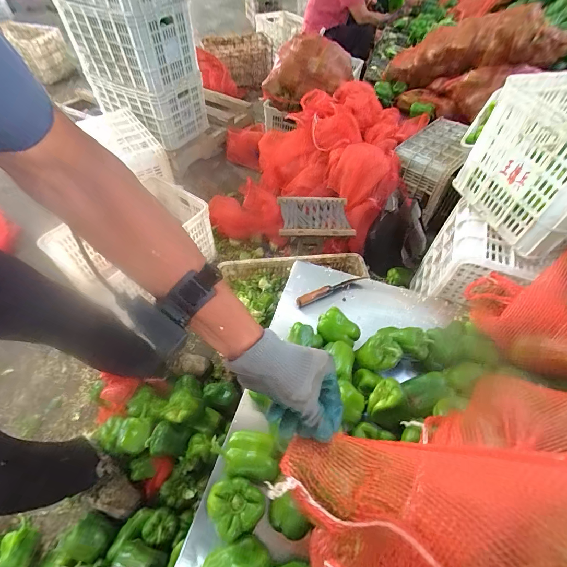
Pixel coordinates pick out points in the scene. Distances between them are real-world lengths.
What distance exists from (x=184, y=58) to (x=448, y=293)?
4.849ft

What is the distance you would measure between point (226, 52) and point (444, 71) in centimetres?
136.9

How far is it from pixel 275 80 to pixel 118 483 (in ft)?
5.272

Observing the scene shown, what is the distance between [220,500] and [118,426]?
505 mm

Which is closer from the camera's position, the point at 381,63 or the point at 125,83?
the point at 125,83

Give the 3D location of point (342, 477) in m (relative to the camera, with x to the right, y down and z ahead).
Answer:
(0.064, 0.209, 0.329)

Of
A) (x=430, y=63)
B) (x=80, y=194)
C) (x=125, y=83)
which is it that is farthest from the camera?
(x=430, y=63)

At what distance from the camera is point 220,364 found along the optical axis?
42.92 inches

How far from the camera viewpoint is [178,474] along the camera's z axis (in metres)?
0.818

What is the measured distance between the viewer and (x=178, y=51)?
4.443 ft

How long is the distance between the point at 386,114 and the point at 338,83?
0.261 metres

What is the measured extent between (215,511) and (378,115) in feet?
5.071

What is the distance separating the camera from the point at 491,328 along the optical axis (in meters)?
0.702

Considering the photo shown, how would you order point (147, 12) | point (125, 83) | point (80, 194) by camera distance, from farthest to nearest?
point (125, 83) → point (147, 12) → point (80, 194)

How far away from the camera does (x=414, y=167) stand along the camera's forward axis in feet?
4.318

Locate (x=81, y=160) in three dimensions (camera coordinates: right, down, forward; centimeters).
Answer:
(-18.5, -11.2, 27.9)

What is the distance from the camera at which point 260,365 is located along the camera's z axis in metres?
0.328

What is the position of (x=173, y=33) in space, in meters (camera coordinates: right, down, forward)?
(-0.475, -1.076, 1.314)

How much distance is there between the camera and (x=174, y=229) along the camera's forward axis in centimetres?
33.3

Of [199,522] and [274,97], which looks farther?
[274,97]

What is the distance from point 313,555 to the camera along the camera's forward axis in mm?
372

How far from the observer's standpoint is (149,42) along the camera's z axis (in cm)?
125.6

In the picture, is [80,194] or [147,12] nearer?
[80,194]
